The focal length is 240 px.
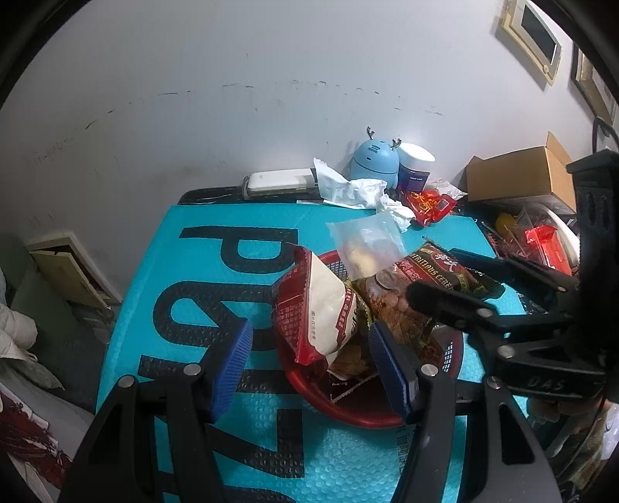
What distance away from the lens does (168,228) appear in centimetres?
32.0

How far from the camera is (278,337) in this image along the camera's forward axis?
17.8 centimetres

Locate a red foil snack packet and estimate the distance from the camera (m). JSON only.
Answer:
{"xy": [430, 205], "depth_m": 0.367}

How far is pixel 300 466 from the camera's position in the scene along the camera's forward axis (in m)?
0.15

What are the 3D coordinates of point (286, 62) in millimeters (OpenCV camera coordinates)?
(-35, -308, 272)

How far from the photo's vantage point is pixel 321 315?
139mm

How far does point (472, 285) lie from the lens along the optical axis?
12.9 centimetres

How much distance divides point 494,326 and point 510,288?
1.096 ft

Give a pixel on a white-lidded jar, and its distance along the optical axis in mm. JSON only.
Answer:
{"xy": [416, 166], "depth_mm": 370}

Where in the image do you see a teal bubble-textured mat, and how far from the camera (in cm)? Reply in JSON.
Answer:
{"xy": [201, 248], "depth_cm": 30.2}

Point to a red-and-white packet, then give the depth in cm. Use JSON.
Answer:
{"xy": [313, 310], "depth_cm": 13.7}

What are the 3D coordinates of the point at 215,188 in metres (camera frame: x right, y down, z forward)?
(-0.178, -0.141, 0.417)

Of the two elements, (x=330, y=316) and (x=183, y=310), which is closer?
(x=330, y=316)

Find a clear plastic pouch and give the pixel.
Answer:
(368, 244)

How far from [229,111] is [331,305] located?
1.175 ft

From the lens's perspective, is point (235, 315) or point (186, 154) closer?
point (235, 315)

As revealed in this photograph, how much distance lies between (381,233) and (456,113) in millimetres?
381

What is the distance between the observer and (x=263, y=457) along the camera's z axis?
155 mm

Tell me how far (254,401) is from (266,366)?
0.122 feet

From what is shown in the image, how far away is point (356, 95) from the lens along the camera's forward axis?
1.063 feet

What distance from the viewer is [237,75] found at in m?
0.28

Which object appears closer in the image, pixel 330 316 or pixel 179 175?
pixel 330 316
